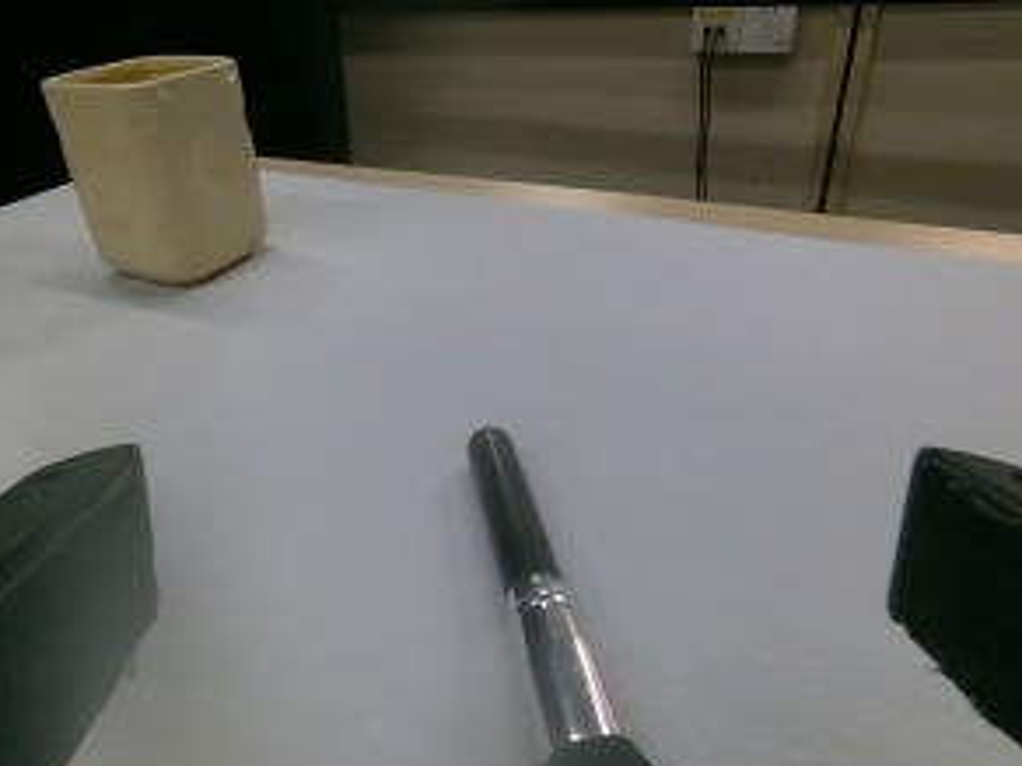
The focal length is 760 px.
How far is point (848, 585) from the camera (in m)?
0.21
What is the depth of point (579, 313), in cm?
36.3
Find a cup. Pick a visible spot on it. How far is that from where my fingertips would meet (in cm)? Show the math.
Where the fingertips would meet: at (510, 463), depth ~ 11.2 cm
Cup: at (145, 113), depth ~ 37.4 cm
Forward = object depth - fingertip depth = 37.4 - 11.2 = 26.2 cm
Right of the fingertips ~ -15.9 cm
Down from the fingertips ~ -15.7 cm
Distance = sqrt(forward**2 + right**2 + down**2) = sqrt(26.2**2 + (-15.9)**2 + (-15.7)**2) = 34.4 cm
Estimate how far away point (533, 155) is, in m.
1.61
